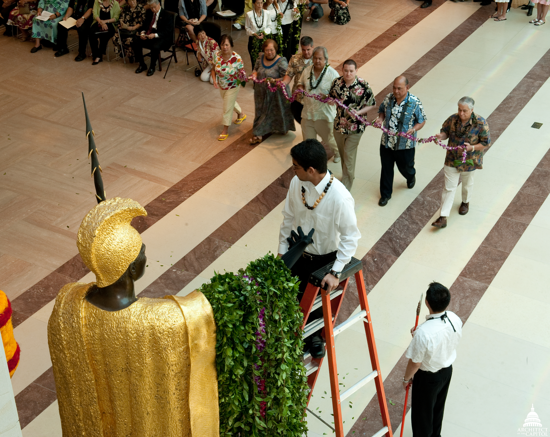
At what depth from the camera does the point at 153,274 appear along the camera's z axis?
5.81m

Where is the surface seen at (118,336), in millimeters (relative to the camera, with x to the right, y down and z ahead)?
(-625, 471, 2379)

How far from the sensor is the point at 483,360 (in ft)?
15.7

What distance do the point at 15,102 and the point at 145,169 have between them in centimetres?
309

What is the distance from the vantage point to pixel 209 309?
7.97 feet

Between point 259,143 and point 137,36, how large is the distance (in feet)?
11.5

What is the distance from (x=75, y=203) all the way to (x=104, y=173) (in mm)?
647

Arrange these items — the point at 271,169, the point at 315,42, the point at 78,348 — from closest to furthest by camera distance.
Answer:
the point at 78,348
the point at 271,169
the point at 315,42

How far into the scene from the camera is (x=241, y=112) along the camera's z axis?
8.36 m

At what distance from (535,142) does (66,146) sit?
6117mm

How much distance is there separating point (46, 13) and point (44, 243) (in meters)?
6.40

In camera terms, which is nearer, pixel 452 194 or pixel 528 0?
pixel 452 194

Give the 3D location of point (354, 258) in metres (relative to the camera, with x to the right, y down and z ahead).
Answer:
(0.44, 0.22, 3.35)

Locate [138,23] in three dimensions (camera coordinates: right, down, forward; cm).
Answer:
(-234, -336, 1026)

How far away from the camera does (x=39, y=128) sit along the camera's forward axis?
839 cm

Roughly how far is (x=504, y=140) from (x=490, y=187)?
1.14 m

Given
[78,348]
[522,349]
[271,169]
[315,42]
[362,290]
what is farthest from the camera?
[315,42]

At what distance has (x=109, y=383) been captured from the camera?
2502 millimetres

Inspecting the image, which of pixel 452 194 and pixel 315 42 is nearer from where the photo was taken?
pixel 452 194

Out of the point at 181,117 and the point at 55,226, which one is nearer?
the point at 55,226

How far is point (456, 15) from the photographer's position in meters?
11.4

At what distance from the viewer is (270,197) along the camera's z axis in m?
6.83

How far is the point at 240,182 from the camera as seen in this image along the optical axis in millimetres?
7113
